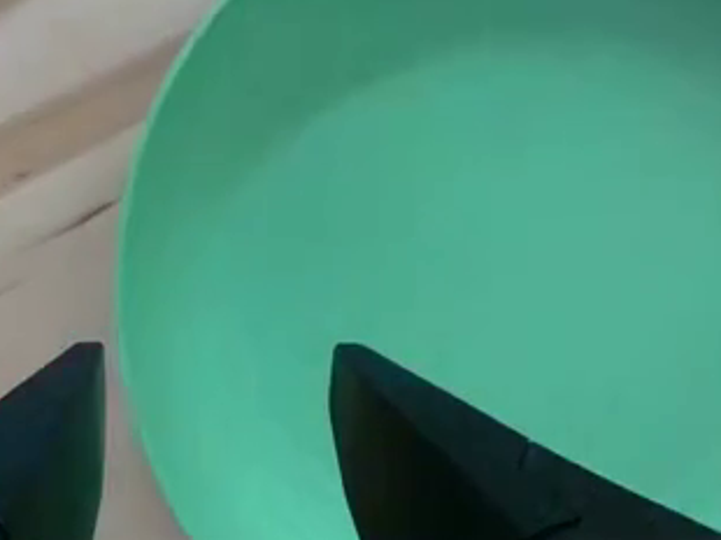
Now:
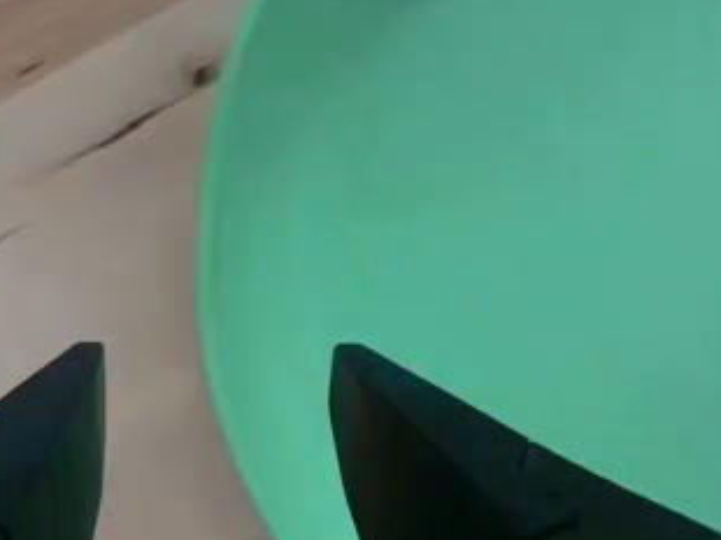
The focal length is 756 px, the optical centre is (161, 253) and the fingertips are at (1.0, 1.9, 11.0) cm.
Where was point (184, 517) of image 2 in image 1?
[126, 534]
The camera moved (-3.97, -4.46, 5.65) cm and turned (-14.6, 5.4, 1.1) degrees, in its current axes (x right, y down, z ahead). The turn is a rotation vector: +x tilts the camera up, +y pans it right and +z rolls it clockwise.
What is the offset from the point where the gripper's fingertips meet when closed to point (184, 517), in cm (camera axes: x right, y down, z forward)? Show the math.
Match in image 1: (126, 534)
Lens distortion: small
Corrected for the turn = (126, 534) rotated by (14.6, -5.4, -1.1) degrees = (61, 332)
Disparity in y = 332 - 517 = -185 px
Pixels from centre = 332 - 253 = 79 px
Depth = (focal length * move down - pixels from centre * move ahead) / disparity = (756 * (-4.46) - 79 * 5.65) / (-185) = (-3371.76 - 446.35) / (-185) = -3818.11 / (-185) = 20.6 cm
Right of the camera = (x - centre x) * depth / focal length = (184 - 161) * 20.6 / 756 = 0.6 cm
Down from the camera = (y - centre y) * depth / focal length = (517 - 253) * 20.6 / 756 = 7.2 cm
From the fingertips = (right, down, depth) - fingertips = (0.6, 7.2, 20.6) - (1.0, 1.9, 11.0) = (-0.4, 5.3, 9.6) cm
Is that point where the fingertips would close? no
